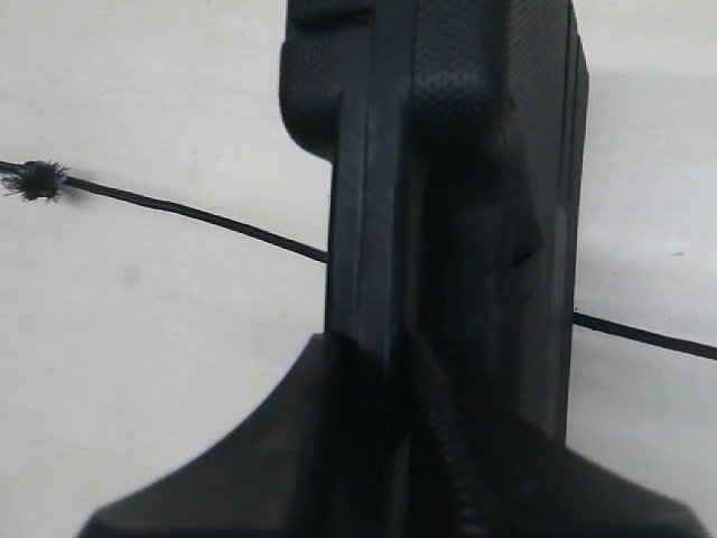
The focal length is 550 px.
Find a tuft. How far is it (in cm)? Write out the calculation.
Location: (36, 179)
Edge pixels: (34, 161), (34, 200)
Apparent size = 200 - 161 = 39 px
Physical size ≈ 2.8 cm
Distance = focal length * physical size / apparent size = 550 * 2.8 / 39 = 39.5 cm
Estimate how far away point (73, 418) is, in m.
0.400
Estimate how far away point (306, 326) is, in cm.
33.7
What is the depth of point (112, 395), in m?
0.388
